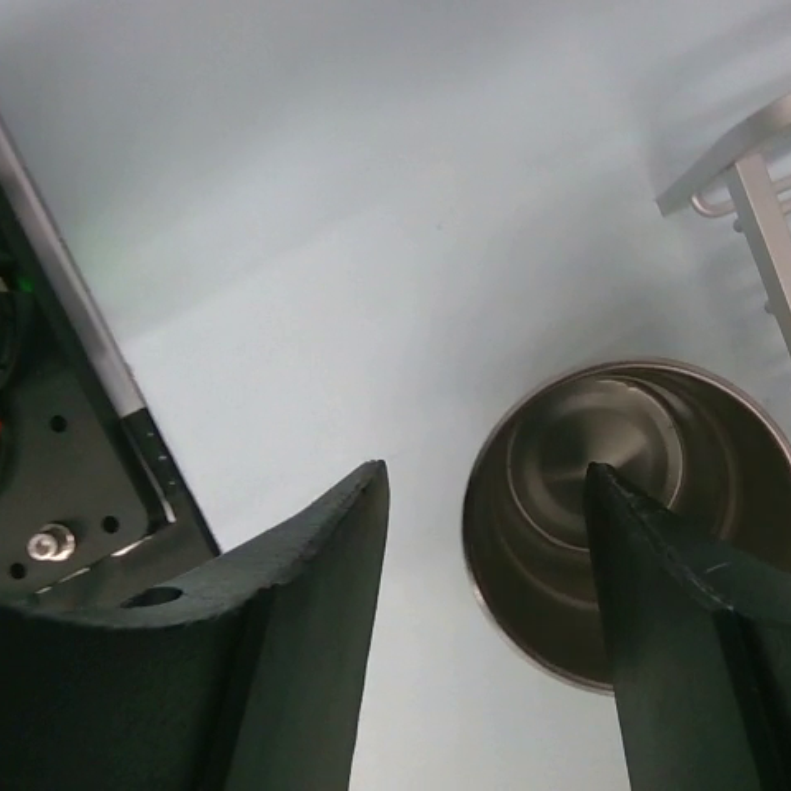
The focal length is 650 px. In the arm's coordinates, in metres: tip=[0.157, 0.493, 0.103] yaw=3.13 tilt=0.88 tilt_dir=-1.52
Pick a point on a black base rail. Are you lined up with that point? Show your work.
Black base rail: at (56, 411)
Spot straight below the gripper: (503, 448)
Error right in the image ≈ -0.160 m
Error up in the image ≈ 0.013 m
Image right, in the arm's axes = (cos(yaw), sin(yaw)) = (cos(3.13), sin(3.13)) = (-1.000, 0.012)
Image up, in the arm's axes = (-sin(yaw), cos(yaw)) = (-0.012, -1.000)
Move = error right * image right + error up * image up = -0.160 * (-1.000, 0.012) + 0.013 * (-0.012, -1.000) = (0.160, -0.015) m
Goal = tip + move = (0.157, 0.493) + (0.160, -0.015) = (0.317, 0.478) m
Length of the move = sqrt(0.160^2 + (-0.015)^2) = 0.161 m
Lined up (within 0.02 m)? 0.161 >= 0.02, so no
